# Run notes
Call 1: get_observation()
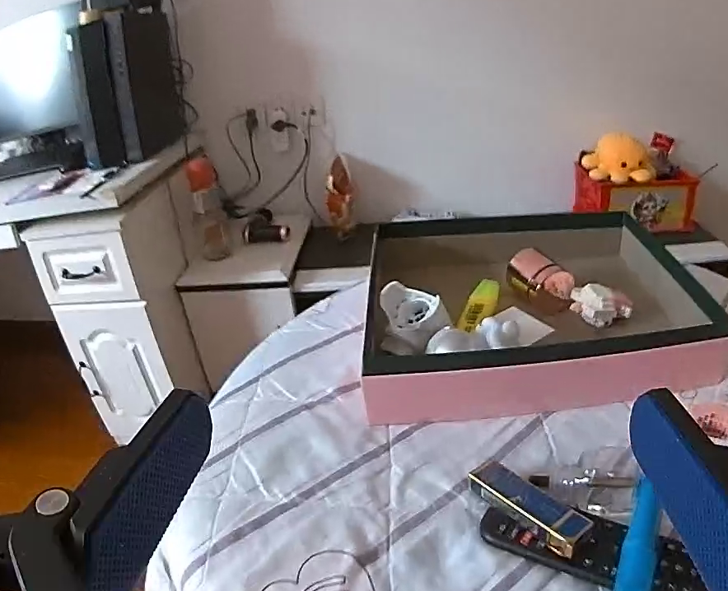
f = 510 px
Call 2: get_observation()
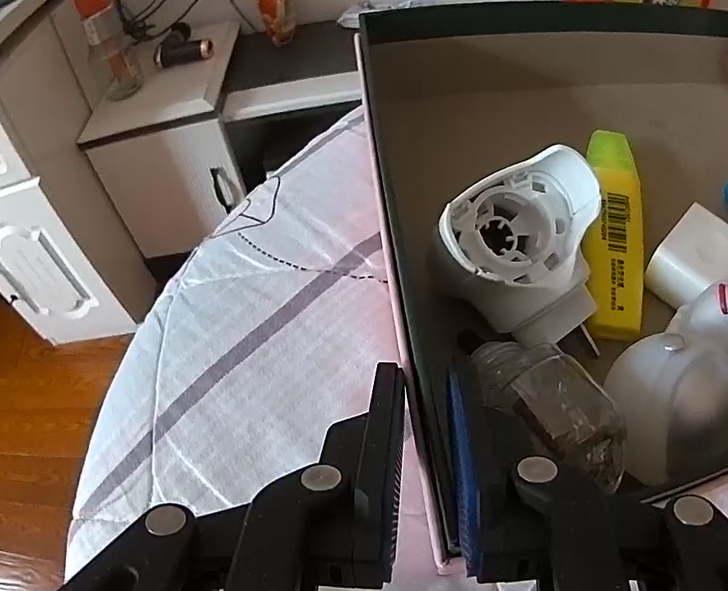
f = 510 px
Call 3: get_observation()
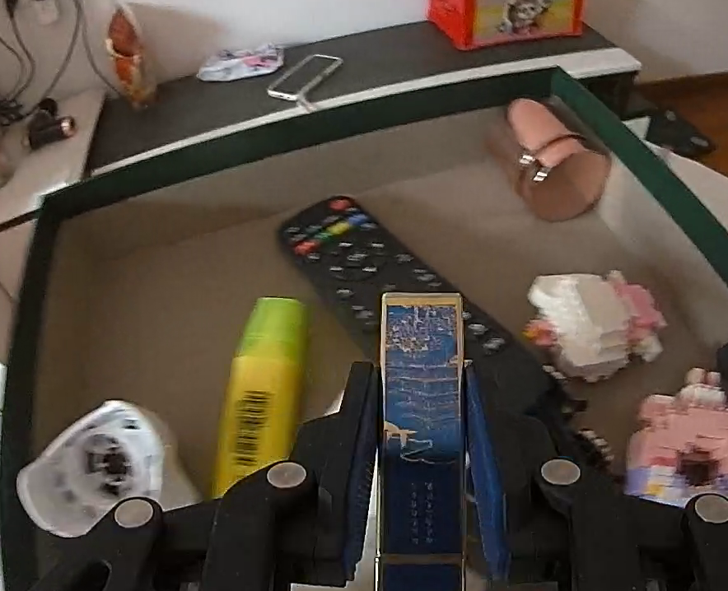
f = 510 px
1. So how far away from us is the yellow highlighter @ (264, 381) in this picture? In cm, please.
18.6
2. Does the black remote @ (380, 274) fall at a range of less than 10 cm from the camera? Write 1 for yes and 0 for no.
0
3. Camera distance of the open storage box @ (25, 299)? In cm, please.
18.1
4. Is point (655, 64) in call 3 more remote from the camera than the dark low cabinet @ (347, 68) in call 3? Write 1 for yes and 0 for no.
1
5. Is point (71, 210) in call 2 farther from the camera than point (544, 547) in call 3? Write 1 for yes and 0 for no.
1
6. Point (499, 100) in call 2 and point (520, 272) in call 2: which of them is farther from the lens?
point (499, 100) in call 2
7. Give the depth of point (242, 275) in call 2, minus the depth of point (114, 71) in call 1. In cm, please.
-79.2
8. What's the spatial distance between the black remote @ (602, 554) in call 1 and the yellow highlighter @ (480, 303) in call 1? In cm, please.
25.8
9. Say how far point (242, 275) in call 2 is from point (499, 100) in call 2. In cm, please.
16.2
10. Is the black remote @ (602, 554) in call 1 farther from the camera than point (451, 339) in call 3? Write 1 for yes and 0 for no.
1
